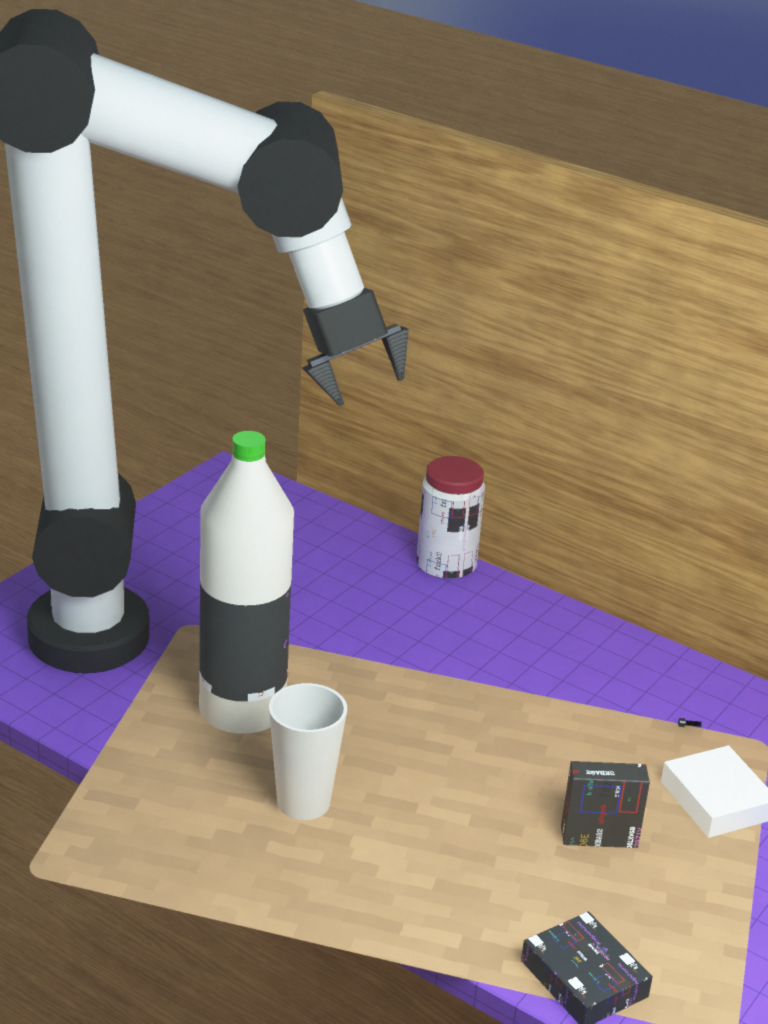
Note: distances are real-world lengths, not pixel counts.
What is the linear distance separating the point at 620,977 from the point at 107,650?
0.636m

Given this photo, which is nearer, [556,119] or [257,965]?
[257,965]

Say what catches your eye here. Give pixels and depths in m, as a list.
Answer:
- jar (450,517): 1.959 m
- cup (306,747): 1.593 m

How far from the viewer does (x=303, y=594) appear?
1966 millimetres

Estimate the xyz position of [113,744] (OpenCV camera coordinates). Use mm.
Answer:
(-264, 227, 1726)

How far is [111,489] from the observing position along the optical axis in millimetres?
1755

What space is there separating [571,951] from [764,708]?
0.453m

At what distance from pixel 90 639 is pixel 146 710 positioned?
100mm

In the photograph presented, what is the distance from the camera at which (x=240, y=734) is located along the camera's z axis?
1.751 meters

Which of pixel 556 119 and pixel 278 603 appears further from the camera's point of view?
pixel 556 119

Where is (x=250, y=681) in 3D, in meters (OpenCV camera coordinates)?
(-0.130, 0.165, 1.720)

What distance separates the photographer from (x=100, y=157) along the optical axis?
5306mm

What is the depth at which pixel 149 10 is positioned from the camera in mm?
6625

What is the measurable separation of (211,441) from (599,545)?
1.849m

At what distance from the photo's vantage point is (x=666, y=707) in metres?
1.831

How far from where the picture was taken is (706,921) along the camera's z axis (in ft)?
5.146

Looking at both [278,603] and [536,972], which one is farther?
[278,603]

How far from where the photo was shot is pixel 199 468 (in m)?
2.186
